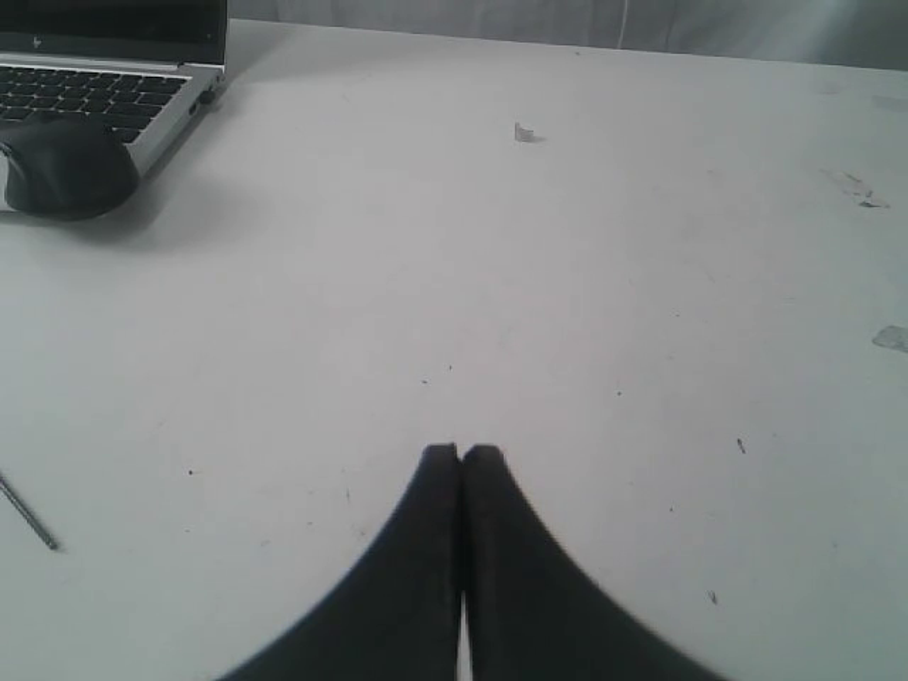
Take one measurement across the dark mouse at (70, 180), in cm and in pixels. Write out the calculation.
Real size ≈ 5.4 cm
Edge pixels: (67, 120), (73, 219)
Apparent size = √((73 - 67)² + (219 - 120)²) = 99 px
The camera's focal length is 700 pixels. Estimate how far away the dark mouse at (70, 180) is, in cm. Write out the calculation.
Distance = focal length · real size / apparent size = 700 · 5.4 / 99 = 38.2 cm
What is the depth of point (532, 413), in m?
0.304
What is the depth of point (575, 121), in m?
0.541
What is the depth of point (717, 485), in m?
0.279
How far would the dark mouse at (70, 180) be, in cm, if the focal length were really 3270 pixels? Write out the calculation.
Distance = focal length · real size / apparent size = 3270 · 5.4 / 99 = 178.4 cm
